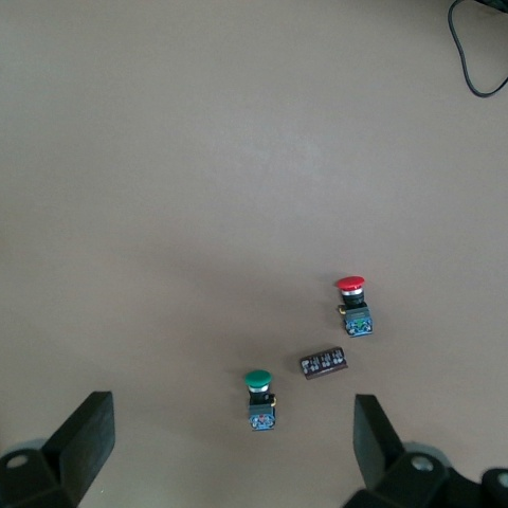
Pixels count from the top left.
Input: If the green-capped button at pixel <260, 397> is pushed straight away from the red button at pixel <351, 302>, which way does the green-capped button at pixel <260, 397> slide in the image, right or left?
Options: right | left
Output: left
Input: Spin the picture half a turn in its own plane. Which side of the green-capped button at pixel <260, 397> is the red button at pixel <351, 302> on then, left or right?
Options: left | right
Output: left
